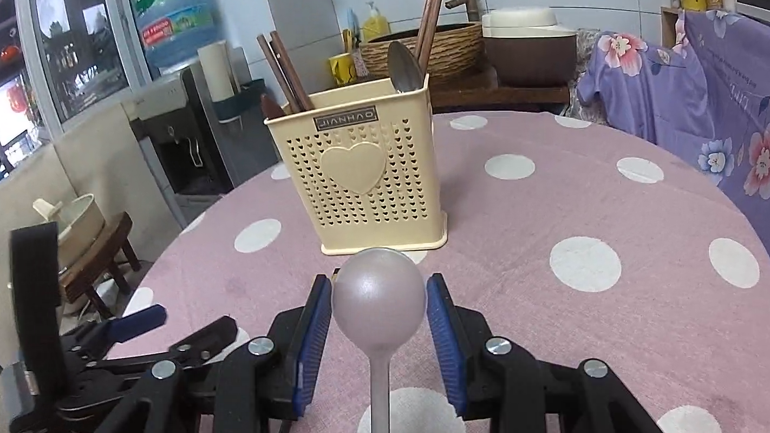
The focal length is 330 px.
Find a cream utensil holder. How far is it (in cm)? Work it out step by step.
Position in the image: (359, 160)
Endpoints: (292, 179), (435, 160)
Apparent size = sqrt((435 - 292)^2 + (179 - 160)^2) = 144 px
True size: about 13.2 cm
Distance = focal length * true size / apparent size = 330 * 13.2 / 144 = 30.2 cm
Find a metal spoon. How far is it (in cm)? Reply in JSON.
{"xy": [405, 72], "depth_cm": 27.8}
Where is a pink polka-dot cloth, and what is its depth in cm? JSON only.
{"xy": [588, 243], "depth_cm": 26.9}
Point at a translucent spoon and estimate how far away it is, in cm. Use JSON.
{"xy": [378, 297], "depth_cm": 12.0}
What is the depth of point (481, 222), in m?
0.338
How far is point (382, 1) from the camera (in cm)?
111.7
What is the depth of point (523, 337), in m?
0.212
